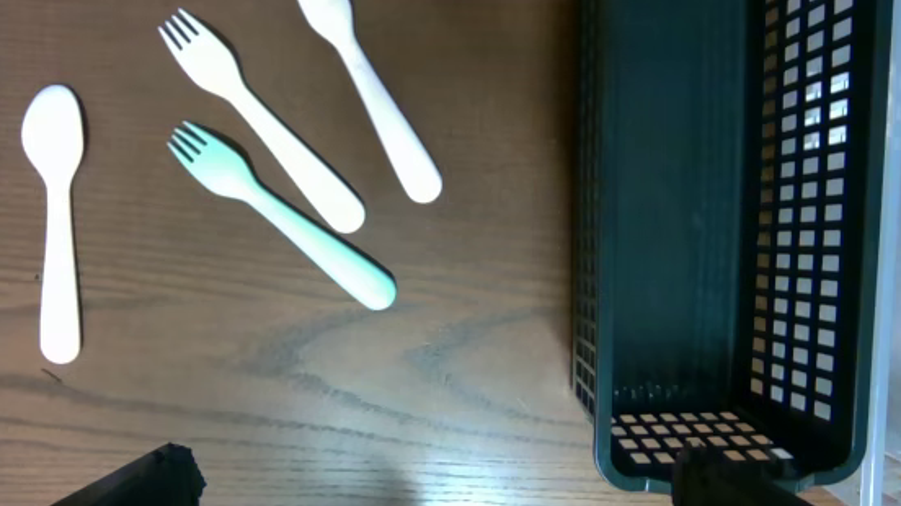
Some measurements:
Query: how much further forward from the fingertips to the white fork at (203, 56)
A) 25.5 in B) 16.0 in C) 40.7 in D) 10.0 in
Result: D
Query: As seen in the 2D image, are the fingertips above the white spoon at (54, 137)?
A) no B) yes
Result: A
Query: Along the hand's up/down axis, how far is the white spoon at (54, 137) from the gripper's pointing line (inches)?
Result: up: 0.7 in
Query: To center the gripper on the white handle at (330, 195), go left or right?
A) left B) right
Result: A
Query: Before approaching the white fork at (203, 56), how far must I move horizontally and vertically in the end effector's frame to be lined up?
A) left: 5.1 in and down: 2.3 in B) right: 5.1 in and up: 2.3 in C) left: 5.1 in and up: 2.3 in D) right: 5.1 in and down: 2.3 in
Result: C
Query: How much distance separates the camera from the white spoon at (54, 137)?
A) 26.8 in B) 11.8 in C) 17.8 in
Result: B
